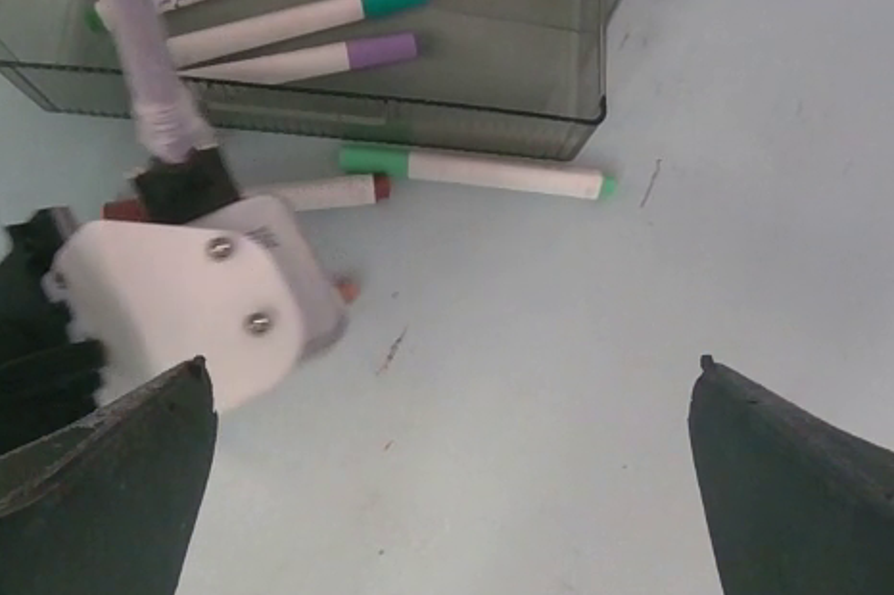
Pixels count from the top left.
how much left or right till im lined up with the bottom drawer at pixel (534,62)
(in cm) right 3.7 cm
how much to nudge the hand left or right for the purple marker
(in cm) left 2.7 cm
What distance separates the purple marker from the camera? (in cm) 36.4 cm
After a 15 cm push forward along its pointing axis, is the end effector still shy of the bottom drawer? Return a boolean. true
